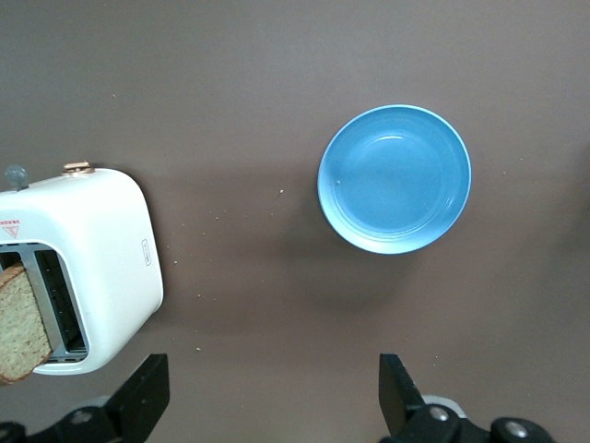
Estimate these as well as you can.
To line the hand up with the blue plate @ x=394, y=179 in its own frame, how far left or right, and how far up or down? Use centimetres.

14.0 right, 9.6 up

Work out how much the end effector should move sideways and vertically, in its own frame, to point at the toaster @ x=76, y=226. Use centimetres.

22.2 left, 4.3 up

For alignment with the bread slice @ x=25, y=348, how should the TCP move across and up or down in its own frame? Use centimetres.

28.2 left, 8.8 down

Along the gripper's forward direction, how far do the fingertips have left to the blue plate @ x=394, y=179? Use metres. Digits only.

0.330

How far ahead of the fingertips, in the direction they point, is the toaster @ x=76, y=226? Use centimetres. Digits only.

21.1

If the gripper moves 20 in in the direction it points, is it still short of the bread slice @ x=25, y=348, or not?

Nope

